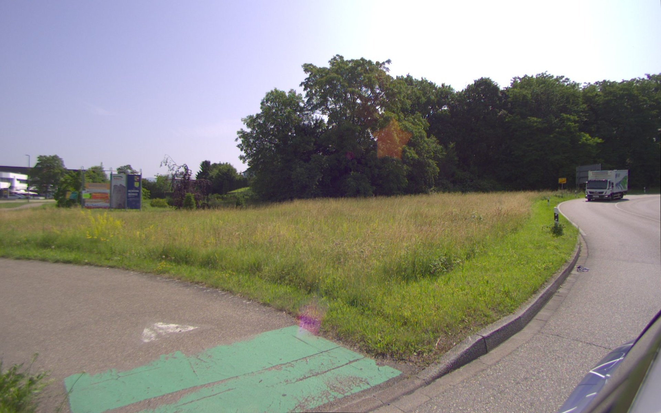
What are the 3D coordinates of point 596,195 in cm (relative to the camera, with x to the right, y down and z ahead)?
(3207, -82, 4052)

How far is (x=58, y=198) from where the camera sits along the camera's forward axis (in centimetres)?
4707

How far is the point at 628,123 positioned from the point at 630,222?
60004mm

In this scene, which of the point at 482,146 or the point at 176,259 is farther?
the point at 482,146

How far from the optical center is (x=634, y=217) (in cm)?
2138

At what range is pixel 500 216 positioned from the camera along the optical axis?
43.2 feet

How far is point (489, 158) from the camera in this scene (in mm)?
71913

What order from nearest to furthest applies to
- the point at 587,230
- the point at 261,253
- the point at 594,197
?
the point at 261,253
the point at 587,230
the point at 594,197

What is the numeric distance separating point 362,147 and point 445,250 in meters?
40.8

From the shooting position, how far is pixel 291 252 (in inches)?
261

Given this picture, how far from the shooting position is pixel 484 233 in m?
9.62

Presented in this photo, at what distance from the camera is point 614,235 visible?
1309 centimetres

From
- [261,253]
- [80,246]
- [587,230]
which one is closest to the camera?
[261,253]

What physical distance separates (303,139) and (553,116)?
153 ft

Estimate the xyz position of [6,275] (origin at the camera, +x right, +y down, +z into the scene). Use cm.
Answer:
(-629, 138, 672)

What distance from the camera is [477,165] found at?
221 ft

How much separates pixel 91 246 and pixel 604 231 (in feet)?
60.6

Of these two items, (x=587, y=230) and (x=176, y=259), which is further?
(x=587, y=230)

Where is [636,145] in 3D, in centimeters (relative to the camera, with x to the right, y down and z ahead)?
(5700, -1004, 6288)

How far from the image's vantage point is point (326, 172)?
1749 inches

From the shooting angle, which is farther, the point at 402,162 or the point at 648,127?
the point at 648,127

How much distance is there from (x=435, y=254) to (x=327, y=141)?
122ft

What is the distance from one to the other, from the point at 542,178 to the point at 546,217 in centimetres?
5148
